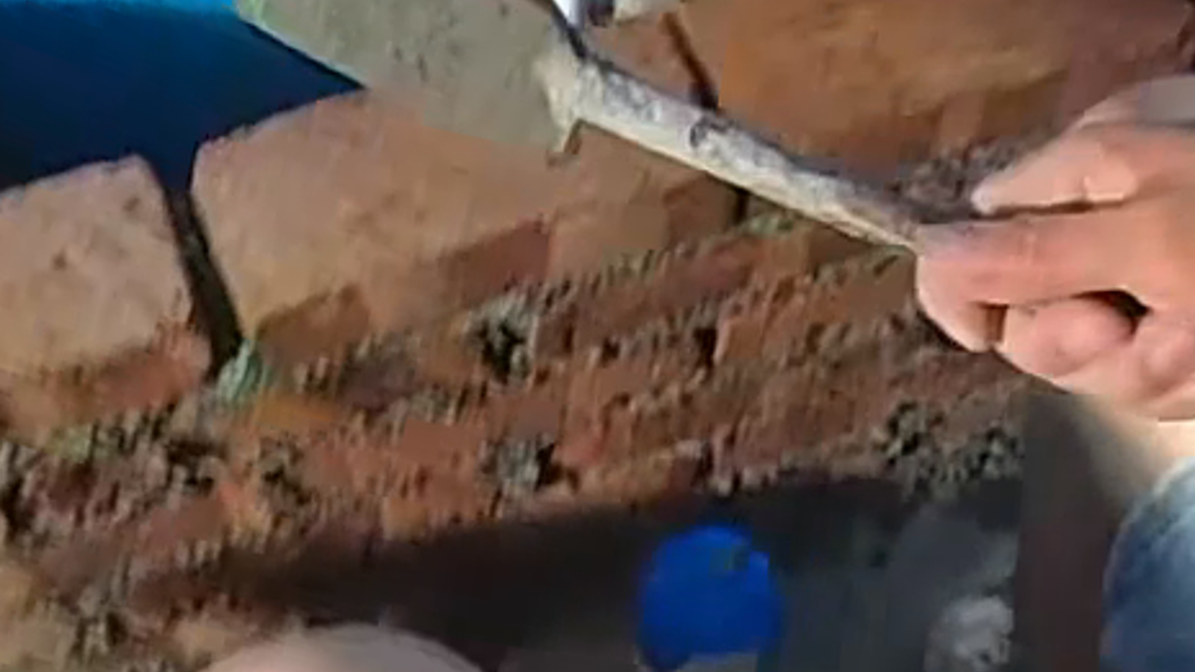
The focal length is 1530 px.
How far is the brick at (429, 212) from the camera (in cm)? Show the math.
Edge pixels: (254, 348), (719, 194)
Physical span ~ 21.2 cm
Span in pixels = sqrt((719 - 254)**2 + (348 - 194)**2) = 490 px
Distance = focal length * physical span / span in pixels = 1530 * 21.2 / 490 = 66.2 cm
